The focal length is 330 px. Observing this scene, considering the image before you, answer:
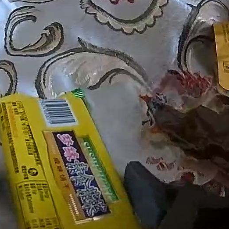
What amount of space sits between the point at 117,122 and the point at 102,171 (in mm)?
40

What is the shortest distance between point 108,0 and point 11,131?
0.116 meters

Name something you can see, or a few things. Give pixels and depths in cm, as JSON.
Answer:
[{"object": "yellow bar", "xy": [66, 173], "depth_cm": 14.0}]

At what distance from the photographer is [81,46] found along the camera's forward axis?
0.666ft

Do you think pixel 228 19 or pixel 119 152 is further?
pixel 228 19

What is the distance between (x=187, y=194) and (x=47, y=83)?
0.122 meters

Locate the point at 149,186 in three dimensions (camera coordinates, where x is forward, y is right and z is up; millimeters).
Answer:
(122, 14, -27)

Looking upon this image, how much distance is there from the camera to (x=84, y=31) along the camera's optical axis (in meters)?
0.206

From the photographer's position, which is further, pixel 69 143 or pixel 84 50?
pixel 84 50

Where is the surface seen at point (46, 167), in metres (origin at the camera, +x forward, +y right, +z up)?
(0.140, -0.030, -0.024)

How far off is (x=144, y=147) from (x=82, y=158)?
0.123 feet

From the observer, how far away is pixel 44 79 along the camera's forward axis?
19.4 centimetres

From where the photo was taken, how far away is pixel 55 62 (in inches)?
7.86

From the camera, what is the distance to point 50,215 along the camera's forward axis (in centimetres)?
12.3

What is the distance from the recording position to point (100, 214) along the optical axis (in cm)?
12.9

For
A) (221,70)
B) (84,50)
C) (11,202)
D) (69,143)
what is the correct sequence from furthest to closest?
(84,50)
(221,70)
(69,143)
(11,202)

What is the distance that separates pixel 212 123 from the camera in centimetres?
16.0

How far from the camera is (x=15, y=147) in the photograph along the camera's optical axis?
14.4cm
